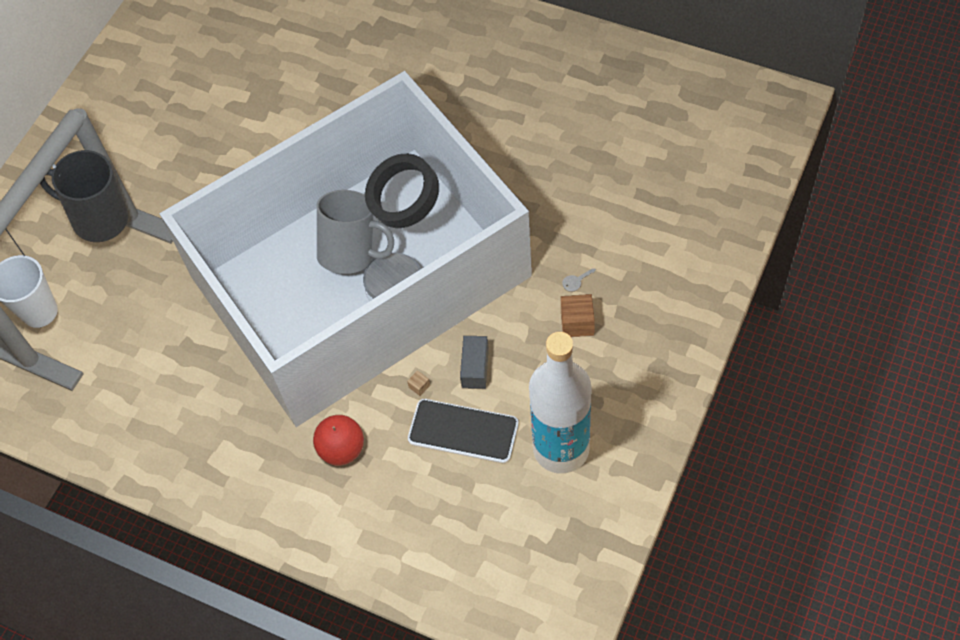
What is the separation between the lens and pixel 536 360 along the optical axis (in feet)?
6.010

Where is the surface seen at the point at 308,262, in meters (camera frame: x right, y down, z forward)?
(-0.251, -0.084, 1.928)

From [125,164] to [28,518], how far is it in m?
0.860

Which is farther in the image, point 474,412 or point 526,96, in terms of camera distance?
point 526,96

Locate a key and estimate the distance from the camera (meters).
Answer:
(575, 281), 1.885 meters

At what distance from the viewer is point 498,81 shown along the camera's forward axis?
207.2cm

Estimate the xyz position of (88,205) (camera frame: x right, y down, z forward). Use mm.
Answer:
(-521, -152, 1751)

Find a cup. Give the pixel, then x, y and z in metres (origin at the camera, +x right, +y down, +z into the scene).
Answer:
(22, 284), at (-0.630, -0.049, 1.810)

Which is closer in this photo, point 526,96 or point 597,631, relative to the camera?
point 597,631

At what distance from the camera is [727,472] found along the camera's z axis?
2.478m

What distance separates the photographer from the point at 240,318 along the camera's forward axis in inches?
66.77

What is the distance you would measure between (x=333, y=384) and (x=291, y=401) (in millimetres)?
66

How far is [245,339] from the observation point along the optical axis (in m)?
1.715

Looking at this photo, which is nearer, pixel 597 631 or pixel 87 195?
pixel 597 631

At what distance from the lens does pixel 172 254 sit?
6.406 feet

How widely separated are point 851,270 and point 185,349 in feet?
4.679

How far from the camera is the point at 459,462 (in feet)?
5.791

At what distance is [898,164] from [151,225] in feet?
5.299

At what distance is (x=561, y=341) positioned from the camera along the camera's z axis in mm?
1504
